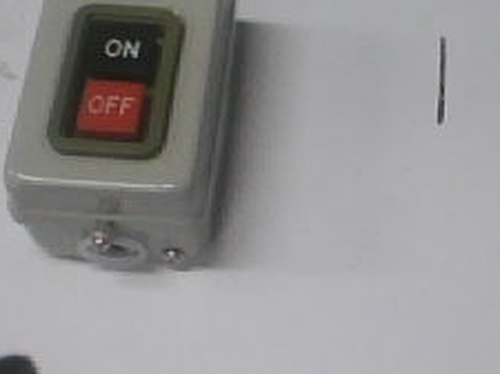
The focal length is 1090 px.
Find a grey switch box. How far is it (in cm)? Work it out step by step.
Pixel: (123, 107)
Edges: (23, 87), (226, 112)
Size in pixels = sqrt((226 - 23)**2 + (112 - 87)**2) = 205 px
Physical size ~ 6.0 cm
Depth = focal length * physical size / size in pixels = 1090 * 6.0 / 205 = 31.9 cm
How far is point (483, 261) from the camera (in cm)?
36.2
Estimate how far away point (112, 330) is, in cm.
34.1
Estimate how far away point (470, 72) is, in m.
0.400
